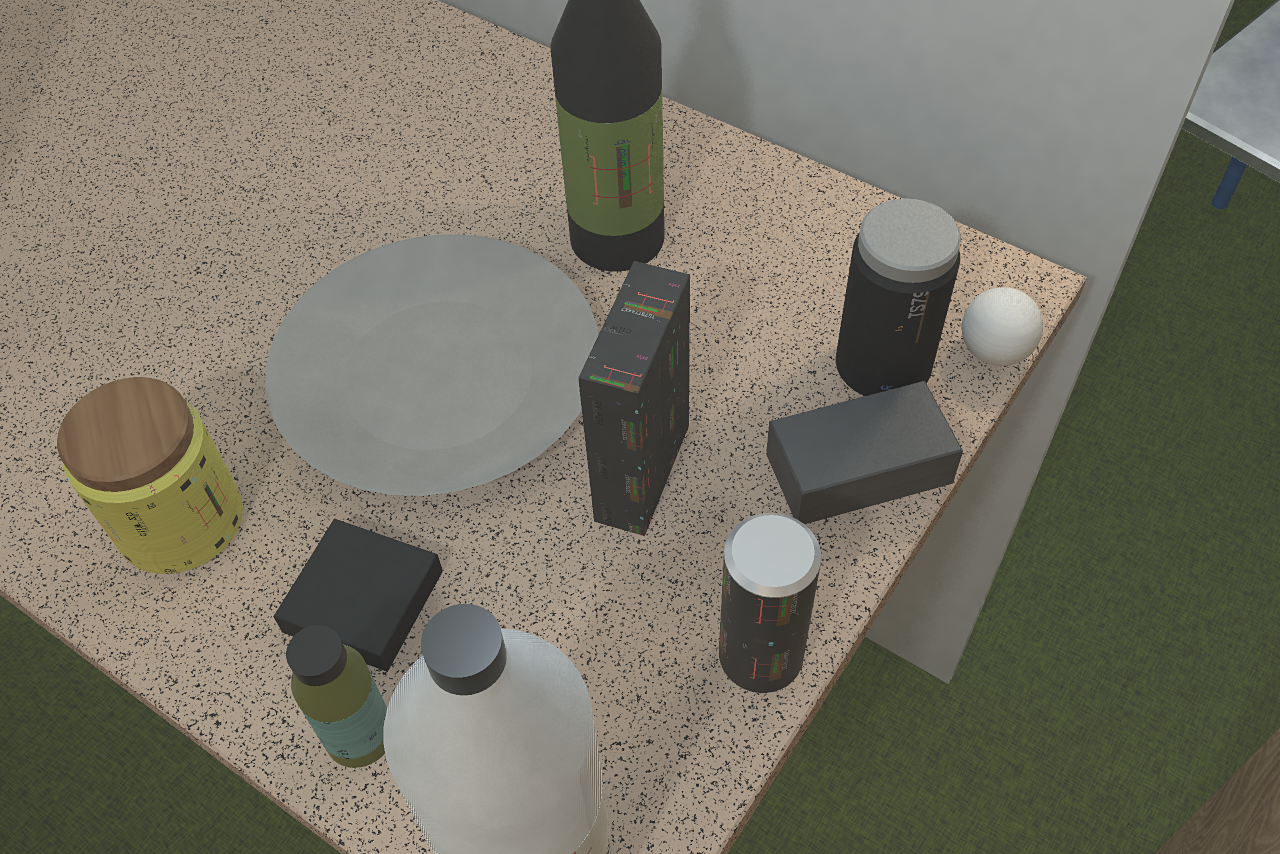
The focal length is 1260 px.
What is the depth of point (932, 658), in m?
1.727
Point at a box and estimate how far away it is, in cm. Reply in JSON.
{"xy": [637, 396], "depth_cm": 72.1}
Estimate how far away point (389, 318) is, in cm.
96.2
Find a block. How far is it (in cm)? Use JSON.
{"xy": [862, 452], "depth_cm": 83.3}
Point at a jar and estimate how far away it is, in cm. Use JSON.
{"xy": [897, 295], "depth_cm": 81.2}
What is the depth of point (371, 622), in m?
0.790
